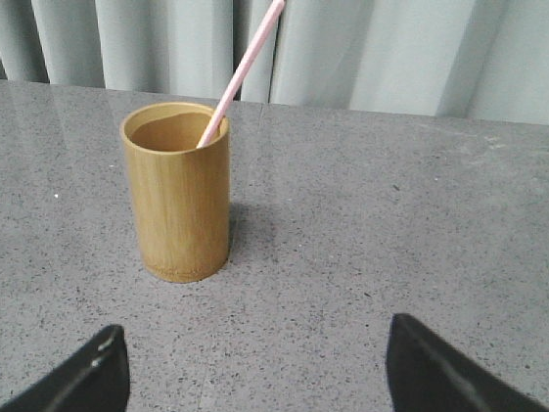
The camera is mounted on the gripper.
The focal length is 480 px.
Operator: Is the yellow-brown bamboo cylinder at (177, 191) sitting left or right of the fingertips?
Robot: left
Operator: Gripper-to-pale pink chopstick at (241, 74) alignment offset, please. Report lengths in mm.
Robot: left: 15 millimeters, up: 48 millimeters
Operator: what depth is the pale pink chopstick at (241, 74) at
Report lengths in mm.
Robot: 359 millimeters
Operator: Distance from the jaw tips to the yellow-brown bamboo cylinder at (177, 191) along the approach axis? Report lengths in mm.
Robot: 235 millimeters
